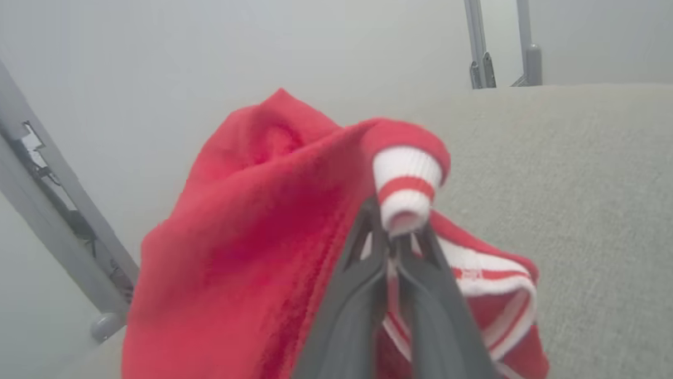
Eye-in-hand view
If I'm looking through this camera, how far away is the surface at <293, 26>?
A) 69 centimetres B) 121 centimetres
A
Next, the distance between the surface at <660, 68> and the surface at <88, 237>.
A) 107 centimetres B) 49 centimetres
A
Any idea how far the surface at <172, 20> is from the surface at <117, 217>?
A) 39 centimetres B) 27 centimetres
B
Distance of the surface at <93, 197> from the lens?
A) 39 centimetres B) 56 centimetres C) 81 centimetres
B
